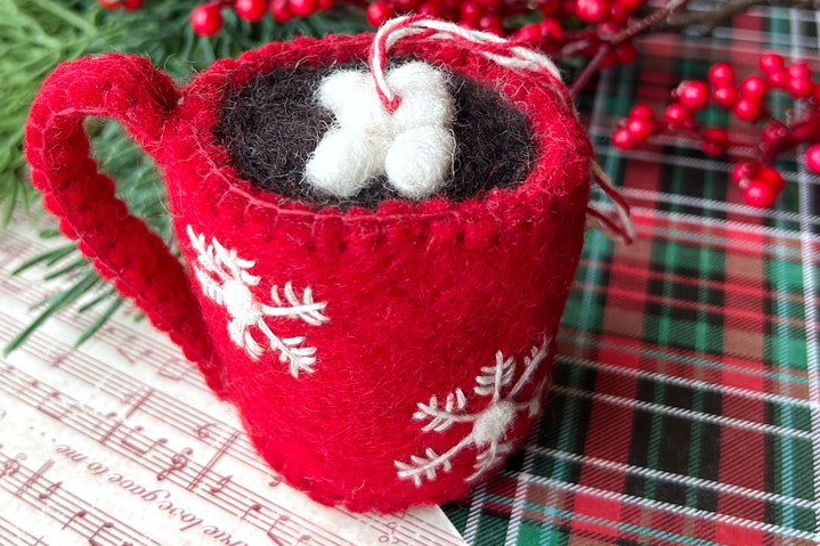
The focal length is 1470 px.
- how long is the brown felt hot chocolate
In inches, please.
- 1.8 inches.
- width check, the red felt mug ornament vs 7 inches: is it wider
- No.
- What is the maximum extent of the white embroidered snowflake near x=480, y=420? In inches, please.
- 1.2 inches.
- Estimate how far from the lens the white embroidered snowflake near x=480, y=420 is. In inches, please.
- 8.7 inches.
